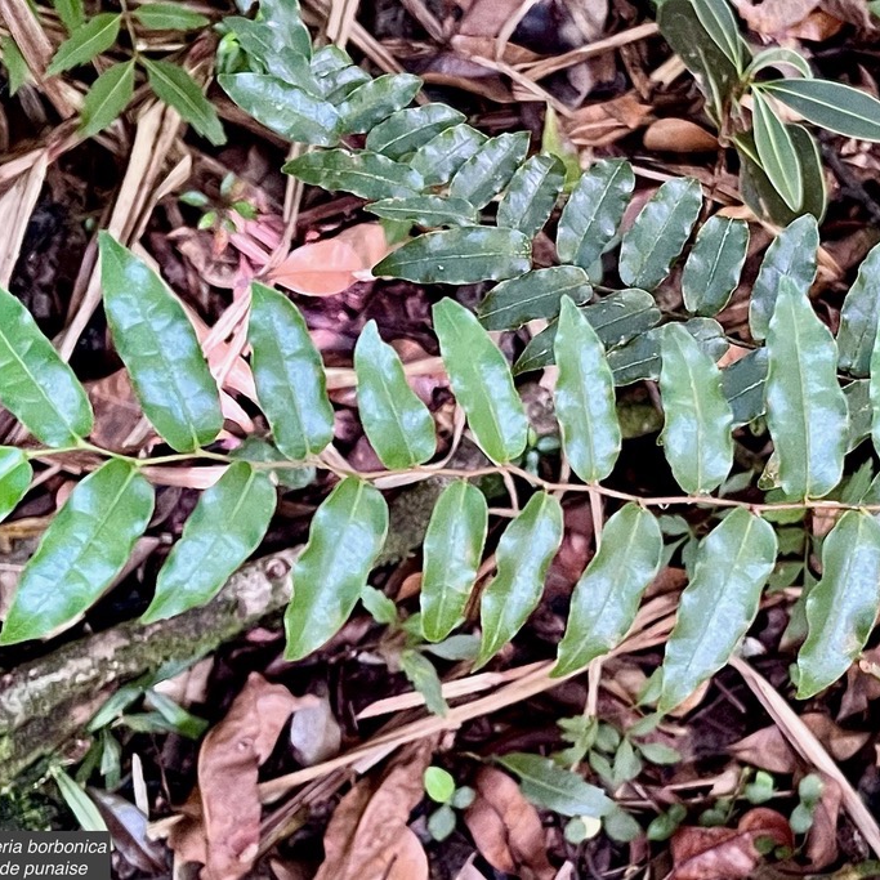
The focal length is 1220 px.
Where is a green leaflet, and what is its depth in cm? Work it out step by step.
Pixel: (804, 400)
Endpoints: (793, 278), (813, 496)
Size in pixels = sqrt((813 - 793)^2 + (496 - 278)^2) = 219 px
Actual size ≈ 4.7 cm
Depth = focal length * actual size / size in pixels = 1220 * 4.7 / 219 = 26.2 cm
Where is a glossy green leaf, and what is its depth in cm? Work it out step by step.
Pixel: (159, 349)
Endpoints: (105, 232), (202, 447)
Size in pixels = sqrt((202 - 105)^2 + (447 - 232)^2) = 236 px
Actual size ≈ 5.0 cm
Depth = focal length * actual size / size in pixels = 1220 * 5.0 / 236 = 25.8 cm
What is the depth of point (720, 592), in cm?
26.6
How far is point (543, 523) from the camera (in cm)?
27.4
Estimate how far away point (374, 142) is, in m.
0.339
